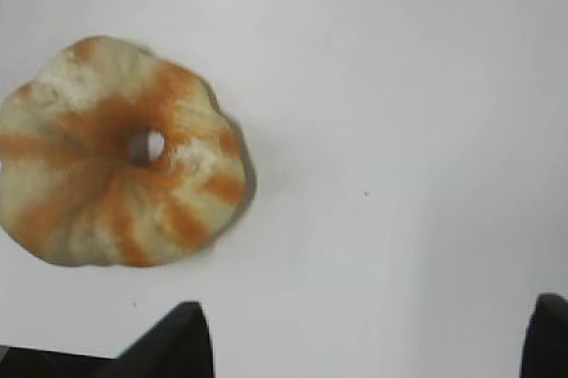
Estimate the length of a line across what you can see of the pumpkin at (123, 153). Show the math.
Actual size ≈ 10.0 cm
Opposite edges: (123, 40), (123, 265)
Apparent size = 265 − 40 = 225 px
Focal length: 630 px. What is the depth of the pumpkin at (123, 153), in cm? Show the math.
Depth = focal length × actual size / apparent size = 630 × 10.0 / 225 = 28.0 cm
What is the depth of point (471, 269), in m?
0.311
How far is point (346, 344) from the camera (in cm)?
32.1
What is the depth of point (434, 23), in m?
0.288
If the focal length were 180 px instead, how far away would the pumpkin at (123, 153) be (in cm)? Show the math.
Depth = focal length × actual size / apparent size = 180 × 10.0 / 225 = 8.0 cm
